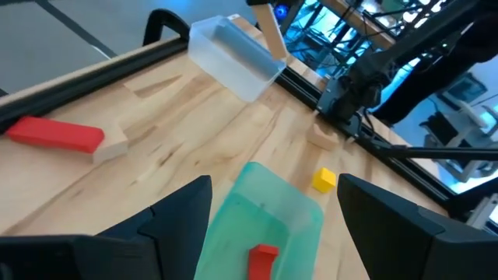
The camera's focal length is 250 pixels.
Could the fingertips reach the red block at pixel (39, 131) only by traveling more than 7 inches in a straight line? (Y/N) -> Y
From the yellow block at pixel (324, 177), is the gripper toward the right or left edge of the image? -> Left
Moving the gripper 8.9 inches ahead, are its fingertips carried past the yellow block at pixel (324, 177)? (Y/N) -> N
With the yellow block at pixel (324, 177) as the fixed target, is the red block at pixel (39, 131) moved down or up in the image? -> Down
